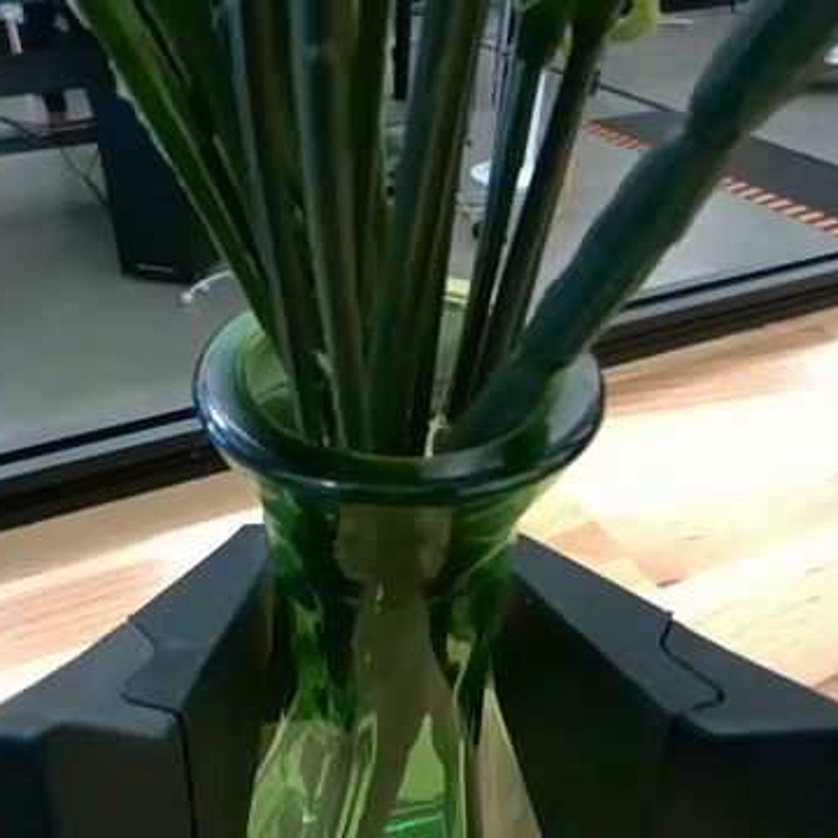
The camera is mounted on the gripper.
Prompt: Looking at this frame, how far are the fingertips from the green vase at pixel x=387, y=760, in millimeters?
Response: around 30 mm

